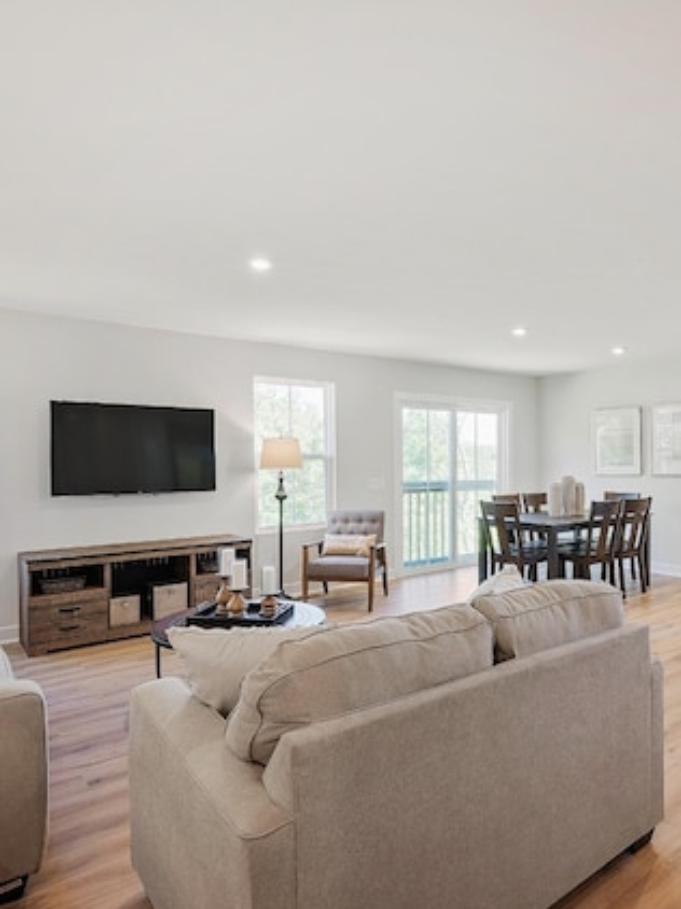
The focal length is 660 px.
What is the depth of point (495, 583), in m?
2.240
